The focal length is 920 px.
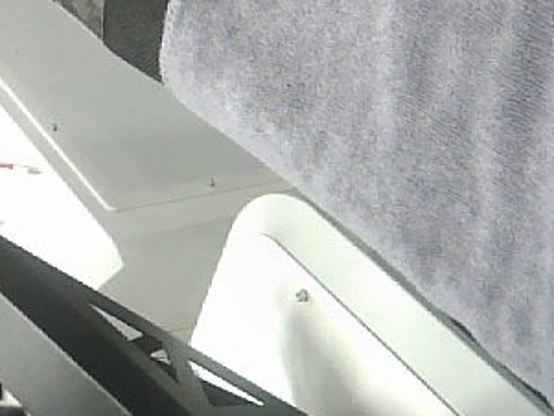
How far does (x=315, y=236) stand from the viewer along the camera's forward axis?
60.8 cm

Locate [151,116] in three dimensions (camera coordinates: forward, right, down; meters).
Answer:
(1.209, -0.162, -0.118)

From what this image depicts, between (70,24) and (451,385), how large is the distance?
0.960 m

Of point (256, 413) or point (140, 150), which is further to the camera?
point (140, 150)

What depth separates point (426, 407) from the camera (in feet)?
1.816

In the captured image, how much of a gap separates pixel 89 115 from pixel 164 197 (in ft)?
0.563

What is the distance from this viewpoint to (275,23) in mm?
336

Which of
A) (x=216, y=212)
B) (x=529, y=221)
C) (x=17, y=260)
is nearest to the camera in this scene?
(x=529, y=221)

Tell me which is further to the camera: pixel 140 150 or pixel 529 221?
pixel 140 150

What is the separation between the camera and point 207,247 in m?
1.071

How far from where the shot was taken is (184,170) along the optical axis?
1137mm

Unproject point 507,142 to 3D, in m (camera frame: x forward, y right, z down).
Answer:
(0.272, 0.069, -0.020)

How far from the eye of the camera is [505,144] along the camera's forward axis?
0.273 metres

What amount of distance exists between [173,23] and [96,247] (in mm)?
688

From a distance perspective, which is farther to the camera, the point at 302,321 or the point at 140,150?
the point at 140,150

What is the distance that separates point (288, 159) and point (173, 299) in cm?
77.6

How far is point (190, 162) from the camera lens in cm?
115.1

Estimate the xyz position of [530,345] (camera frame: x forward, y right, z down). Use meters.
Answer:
(0.276, 0.077, 0.042)

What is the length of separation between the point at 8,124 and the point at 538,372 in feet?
3.164

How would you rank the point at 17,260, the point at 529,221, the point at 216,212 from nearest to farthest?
1. the point at 529,221
2. the point at 17,260
3. the point at 216,212

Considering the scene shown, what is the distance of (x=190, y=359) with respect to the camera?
56.5 centimetres

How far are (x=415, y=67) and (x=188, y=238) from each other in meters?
0.772

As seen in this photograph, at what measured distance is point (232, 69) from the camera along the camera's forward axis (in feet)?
1.153
